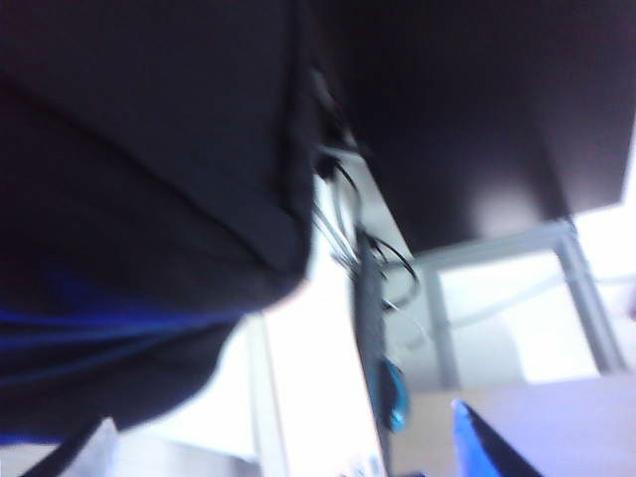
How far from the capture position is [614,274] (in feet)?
3.685

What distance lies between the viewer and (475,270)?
37.25 inches

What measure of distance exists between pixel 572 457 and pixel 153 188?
2.306 ft

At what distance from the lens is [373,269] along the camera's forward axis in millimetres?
731

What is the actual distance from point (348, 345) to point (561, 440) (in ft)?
1.116

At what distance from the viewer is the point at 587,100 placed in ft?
1.606

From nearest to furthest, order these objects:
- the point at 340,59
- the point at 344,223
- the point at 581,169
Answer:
the point at 340,59 → the point at 581,169 → the point at 344,223

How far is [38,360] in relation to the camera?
131 millimetres

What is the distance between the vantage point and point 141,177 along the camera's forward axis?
0.111 meters

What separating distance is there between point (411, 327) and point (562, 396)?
12.28 inches

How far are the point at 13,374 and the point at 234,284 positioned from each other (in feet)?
0.213

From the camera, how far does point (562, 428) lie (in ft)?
2.100

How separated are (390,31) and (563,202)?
1.220 feet

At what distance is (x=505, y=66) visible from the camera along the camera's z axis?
457 mm

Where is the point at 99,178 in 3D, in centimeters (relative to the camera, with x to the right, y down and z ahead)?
(-5.1, -1.4, 10.3)

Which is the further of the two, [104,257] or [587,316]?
[587,316]

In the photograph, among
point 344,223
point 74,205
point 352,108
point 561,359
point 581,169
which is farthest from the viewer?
point 561,359

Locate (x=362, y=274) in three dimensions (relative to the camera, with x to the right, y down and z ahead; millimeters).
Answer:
(54, 53, 686)

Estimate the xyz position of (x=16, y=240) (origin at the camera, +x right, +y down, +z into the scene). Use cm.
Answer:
(-6.2, 0.0, 9.0)

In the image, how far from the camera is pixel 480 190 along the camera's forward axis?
621 mm

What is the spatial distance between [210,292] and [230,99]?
0.314 feet

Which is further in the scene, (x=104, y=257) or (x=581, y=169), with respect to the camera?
(x=581, y=169)

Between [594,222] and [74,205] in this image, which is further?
[594,222]
